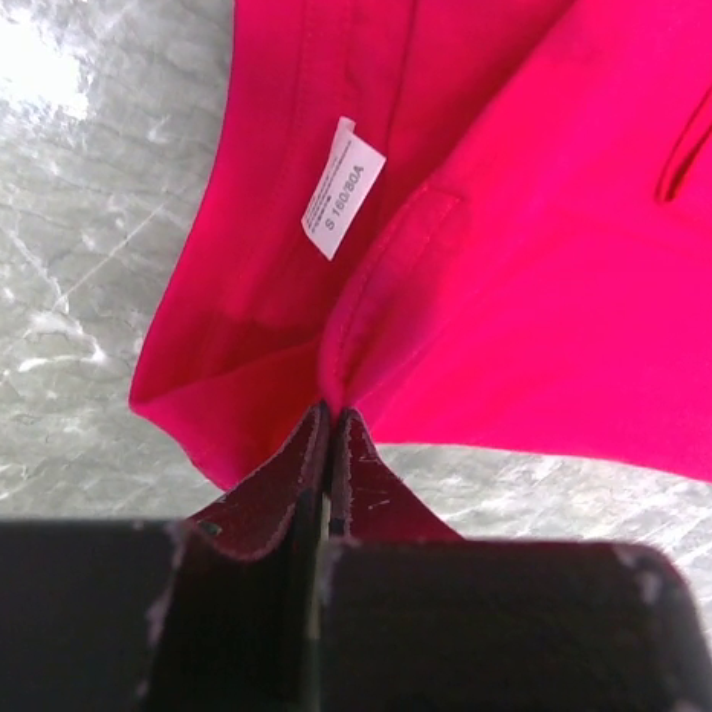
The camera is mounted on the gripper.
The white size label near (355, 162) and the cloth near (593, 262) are 9.5 centimetres apart.
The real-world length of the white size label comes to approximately 3.1 centimetres.
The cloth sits 20.0 centimetres from the camera.
